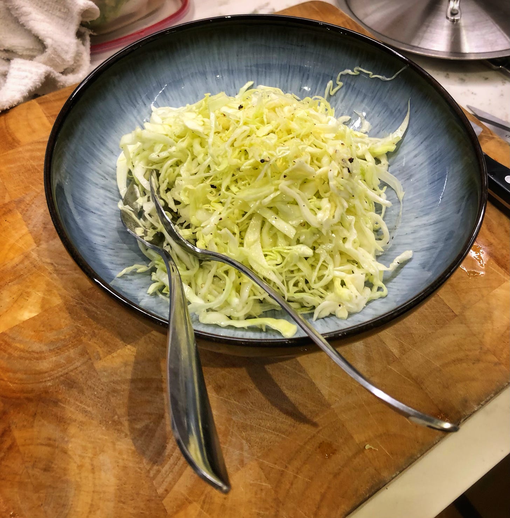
Input: the shredded cabbage how wide
I need it in inches.
Output: 7.1
Input: What's the 3D distance the serving spoon @ (298, 320) to the shredded cabbage @ (266, 202), in inches?
Output: 3.1
Input: how long is the thing, the serving spoon @ (298, 320)
I need it in inches.
Output: 7.5
